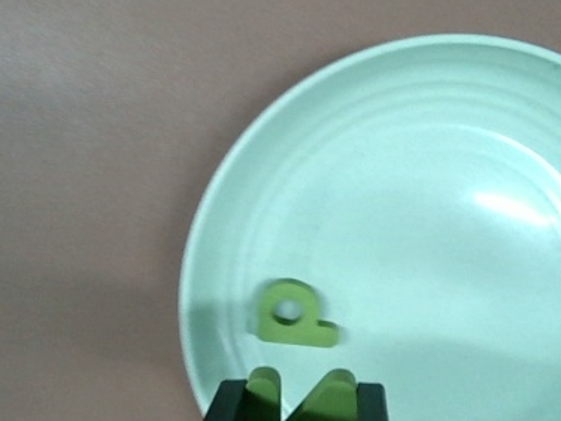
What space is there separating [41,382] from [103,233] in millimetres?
68

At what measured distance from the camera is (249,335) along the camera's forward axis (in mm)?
230

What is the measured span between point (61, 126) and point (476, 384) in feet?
0.641

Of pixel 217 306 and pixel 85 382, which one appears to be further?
pixel 85 382

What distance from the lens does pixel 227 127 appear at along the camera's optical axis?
0.231m

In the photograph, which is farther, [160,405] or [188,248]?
[160,405]

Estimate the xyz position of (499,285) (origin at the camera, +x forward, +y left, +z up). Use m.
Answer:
(0.225, -0.088, -0.030)

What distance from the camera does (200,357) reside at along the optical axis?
0.710 ft

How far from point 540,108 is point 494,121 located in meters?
0.017

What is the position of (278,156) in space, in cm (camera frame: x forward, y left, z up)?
(21.5, 0.0, 2.0)

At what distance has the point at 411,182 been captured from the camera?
22.3cm

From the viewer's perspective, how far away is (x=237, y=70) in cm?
22.9

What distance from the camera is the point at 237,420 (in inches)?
5.75

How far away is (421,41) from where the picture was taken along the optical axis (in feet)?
0.642

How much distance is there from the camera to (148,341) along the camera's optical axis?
0.794 ft

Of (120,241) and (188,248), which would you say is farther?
(120,241)

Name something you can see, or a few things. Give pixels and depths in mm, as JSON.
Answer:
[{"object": "small green letter", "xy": [293, 315], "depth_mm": 229}]

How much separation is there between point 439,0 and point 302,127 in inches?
2.97
